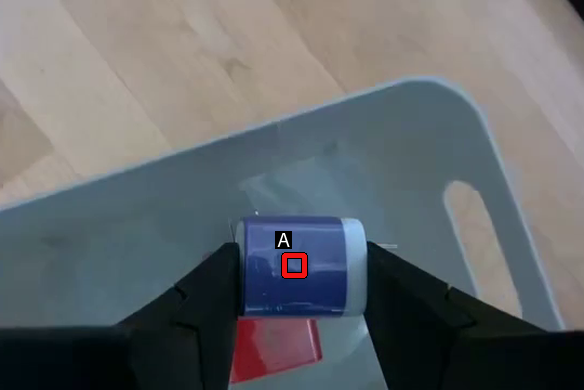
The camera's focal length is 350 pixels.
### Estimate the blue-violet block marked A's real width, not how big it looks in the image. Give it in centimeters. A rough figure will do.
~3 cm

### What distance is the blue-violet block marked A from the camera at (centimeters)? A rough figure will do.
~9 cm

